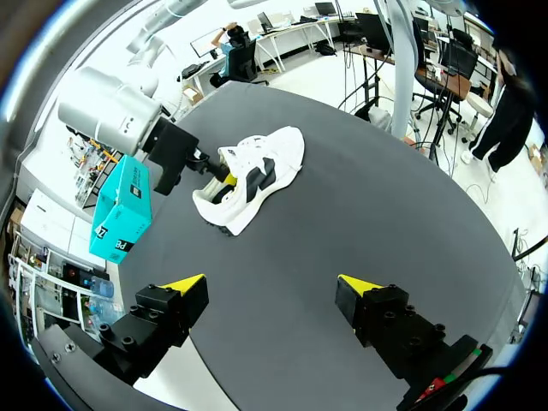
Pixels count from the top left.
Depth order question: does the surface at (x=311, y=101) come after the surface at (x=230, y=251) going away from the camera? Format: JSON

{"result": true}

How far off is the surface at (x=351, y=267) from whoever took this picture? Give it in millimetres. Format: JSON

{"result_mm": 272}

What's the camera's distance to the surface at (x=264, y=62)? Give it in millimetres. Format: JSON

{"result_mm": 2764}

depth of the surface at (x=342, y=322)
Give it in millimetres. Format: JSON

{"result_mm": 236}

